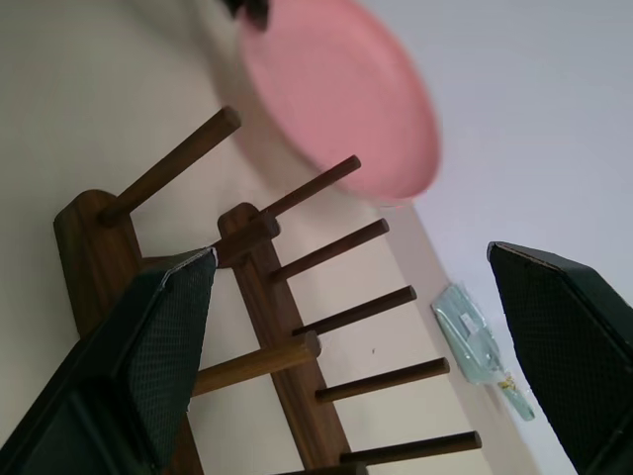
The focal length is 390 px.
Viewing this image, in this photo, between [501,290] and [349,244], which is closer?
[501,290]

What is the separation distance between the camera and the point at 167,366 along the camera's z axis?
70mm

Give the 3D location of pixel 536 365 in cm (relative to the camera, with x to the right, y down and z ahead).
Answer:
(4.6, 2.6, 7.9)

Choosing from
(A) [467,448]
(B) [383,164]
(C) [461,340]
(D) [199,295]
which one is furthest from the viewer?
(C) [461,340]

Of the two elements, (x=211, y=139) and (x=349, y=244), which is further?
(x=349, y=244)

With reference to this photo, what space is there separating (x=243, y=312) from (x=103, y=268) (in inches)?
3.65

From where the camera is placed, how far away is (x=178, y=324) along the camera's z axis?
7.5 cm

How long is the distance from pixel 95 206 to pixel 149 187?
0.035 m

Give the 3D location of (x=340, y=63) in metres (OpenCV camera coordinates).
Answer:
(0.025, -0.154, 0.346)

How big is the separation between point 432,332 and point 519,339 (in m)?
0.389

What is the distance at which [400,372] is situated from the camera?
0.192 m

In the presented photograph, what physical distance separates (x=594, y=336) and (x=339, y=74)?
322mm

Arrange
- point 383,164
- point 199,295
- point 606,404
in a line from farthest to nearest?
1. point 383,164
2. point 199,295
3. point 606,404

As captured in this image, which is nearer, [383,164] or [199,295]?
[199,295]

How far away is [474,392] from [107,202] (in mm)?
477

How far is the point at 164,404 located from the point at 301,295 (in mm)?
206

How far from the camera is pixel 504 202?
568 mm

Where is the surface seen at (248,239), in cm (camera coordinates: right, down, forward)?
(-2.9, 0.1, 17.6)

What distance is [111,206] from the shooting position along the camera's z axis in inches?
5.93

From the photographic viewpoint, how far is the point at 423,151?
341 mm

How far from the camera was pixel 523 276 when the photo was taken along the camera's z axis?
0.085m

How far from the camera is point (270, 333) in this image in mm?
224

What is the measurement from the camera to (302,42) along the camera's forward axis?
318 mm
